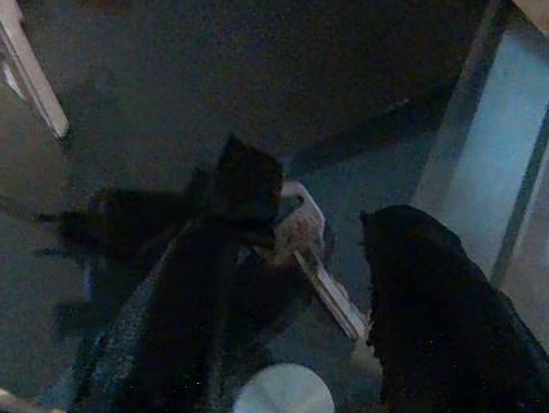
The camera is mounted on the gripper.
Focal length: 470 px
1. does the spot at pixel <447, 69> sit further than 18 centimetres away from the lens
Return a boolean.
false
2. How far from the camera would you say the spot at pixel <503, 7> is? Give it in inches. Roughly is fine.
5 inches.
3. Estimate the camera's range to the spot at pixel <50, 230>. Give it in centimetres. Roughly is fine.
Roughly 10 centimetres from the viewpoint.
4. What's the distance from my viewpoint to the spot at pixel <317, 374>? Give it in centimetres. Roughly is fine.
I'd say 12 centimetres.
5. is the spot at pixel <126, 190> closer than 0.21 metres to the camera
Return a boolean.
true
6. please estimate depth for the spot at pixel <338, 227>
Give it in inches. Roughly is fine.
5 inches, roughly.
